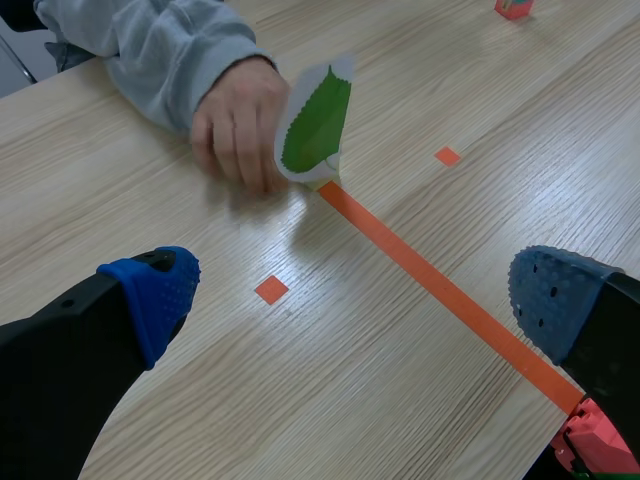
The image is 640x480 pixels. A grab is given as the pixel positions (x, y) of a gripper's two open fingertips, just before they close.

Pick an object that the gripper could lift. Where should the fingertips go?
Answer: [[265, 120], [366, 89]]

